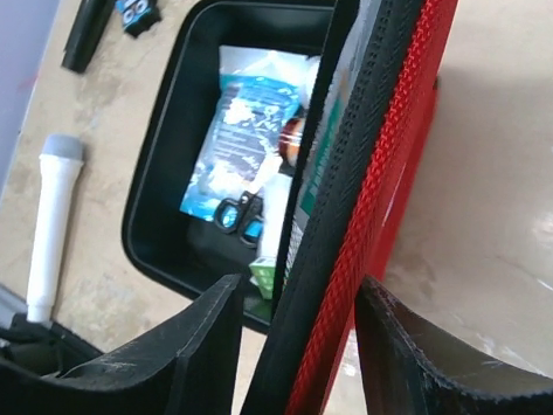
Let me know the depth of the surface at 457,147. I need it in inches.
Looks like 14.4in.
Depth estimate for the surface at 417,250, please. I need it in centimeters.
Depth: 36.9cm.
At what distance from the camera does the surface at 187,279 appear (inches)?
15.5in, roughly.
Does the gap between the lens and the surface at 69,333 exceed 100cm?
no
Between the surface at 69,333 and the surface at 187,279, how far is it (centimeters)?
approx 26.5cm
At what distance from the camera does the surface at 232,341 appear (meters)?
Estimated at 0.122m.
